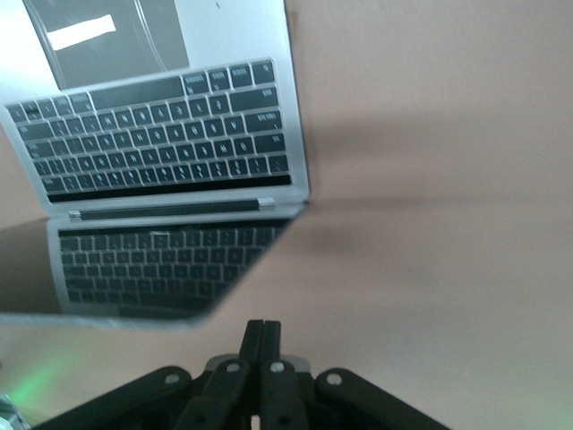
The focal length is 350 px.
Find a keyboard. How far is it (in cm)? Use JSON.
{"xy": [201, 130], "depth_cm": 30.3}
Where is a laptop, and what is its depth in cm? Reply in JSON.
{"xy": [149, 116], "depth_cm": 30.8}
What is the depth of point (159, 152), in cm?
32.1
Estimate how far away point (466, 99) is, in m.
0.256
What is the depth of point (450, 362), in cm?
35.8
